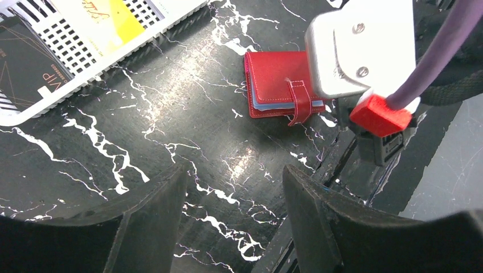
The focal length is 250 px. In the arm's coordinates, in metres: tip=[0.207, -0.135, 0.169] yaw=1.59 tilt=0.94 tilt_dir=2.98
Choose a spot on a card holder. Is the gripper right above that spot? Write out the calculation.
Card holder: at (282, 96)
Going straight down, the gripper lands at: (204, 158)
Error right in the image ≈ 0.085 m
Error up in the image ≈ 0.072 m
Image right, in the arm's axes = (cos(yaw), sin(yaw)) = (cos(1.59), sin(1.59)) = (-0.019, 1.000)
Image up, in the arm's axes = (-sin(yaw), cos(yaw)) = (-1.000, -0.019)
Move = error right · image right + error up · image up = 0.085 · (-0.019, 1.000) + 0.072 · (-1.000, -0.019) = (-0.074, 0.084) m
New position = tip + move = (0.207, -0.135) + (-0.074, 0.084) = (0.133, -0.051) m
Distance to move = √((-0.074)² + 0.084²) = 0.112 m
Lined up (within 0.02 m)? 0.112 ≥ 0.02, so no
